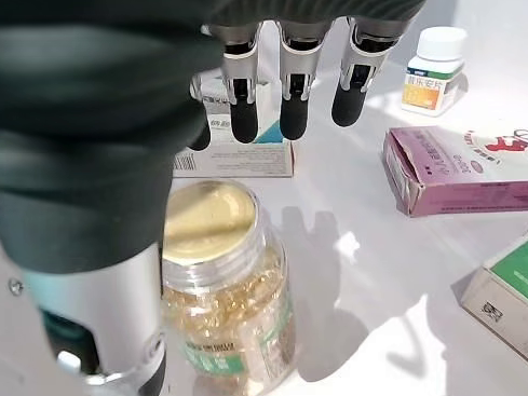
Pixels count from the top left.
Q: Before the grasp: does the bottle at column 433, row 72 fit within a 2cm grip aperture? True or false?
A: False.
Q: Which is closer to the camera if you compare the bottle at column 433, row 72 and the jar at column 227, row 297?
A: The jar is in front.
Q: If I drew a straight line from the bottle at column 433, row 72 to the jar at column 227, row 297, how long would it be?
A: Approximately 29cm.
